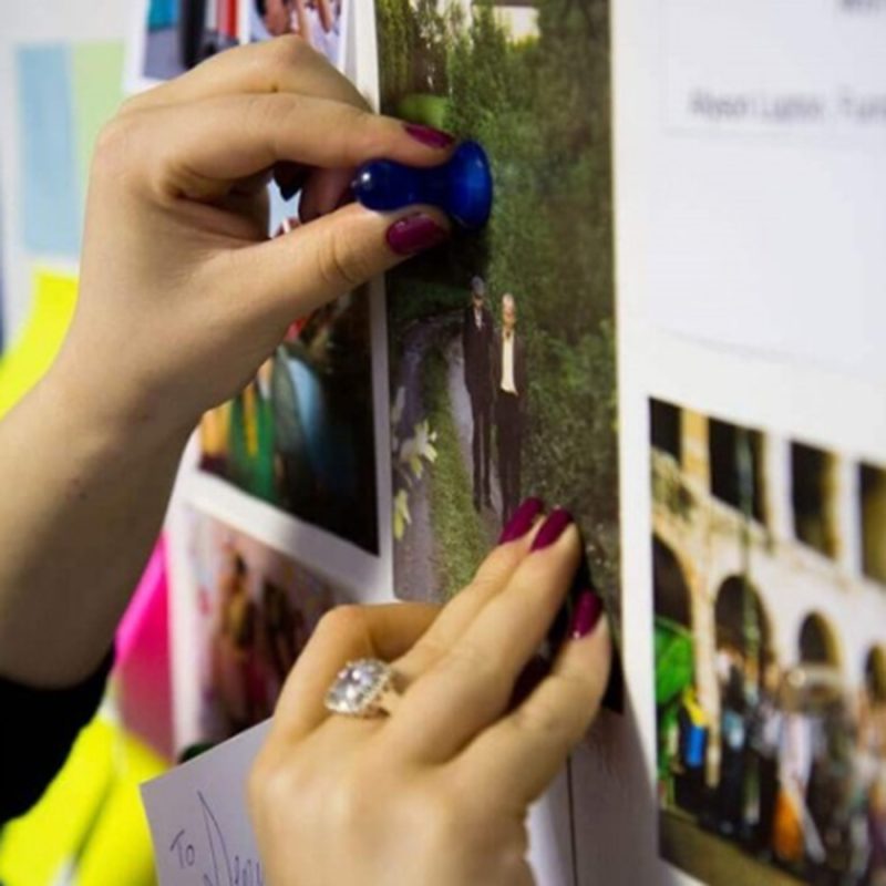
(1) Give the true size of the blue push pin along its longest axis. (Unit: centimetres)
Solution: 3.1 cm
(2) Determine the physical width of the diamond engagement ring. (Unit: centimetres)
Solution: 1.5 cm
(3) So how far away from us is the diamond engagement ring in this picture? (Unit: centimetres)
Solution: 48.7 cm
